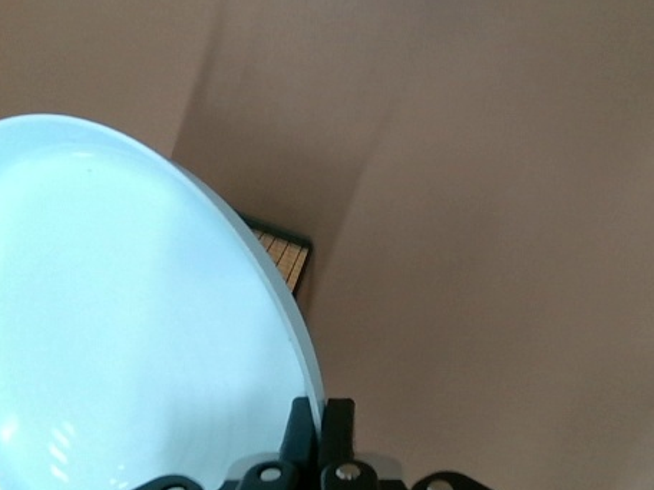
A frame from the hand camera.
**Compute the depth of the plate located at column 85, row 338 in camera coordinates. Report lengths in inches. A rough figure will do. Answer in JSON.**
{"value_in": 8}

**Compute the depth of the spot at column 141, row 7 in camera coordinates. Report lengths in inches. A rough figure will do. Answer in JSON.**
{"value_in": 19}

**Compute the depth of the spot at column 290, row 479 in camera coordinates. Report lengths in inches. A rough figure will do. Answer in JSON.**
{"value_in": 5}

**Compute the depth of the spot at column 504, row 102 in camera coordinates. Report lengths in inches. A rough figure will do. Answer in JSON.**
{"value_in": 19}

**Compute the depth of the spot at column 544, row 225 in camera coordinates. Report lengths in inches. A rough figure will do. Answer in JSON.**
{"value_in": 21}

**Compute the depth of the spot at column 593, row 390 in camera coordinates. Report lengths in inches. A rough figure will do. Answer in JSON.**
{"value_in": 23}

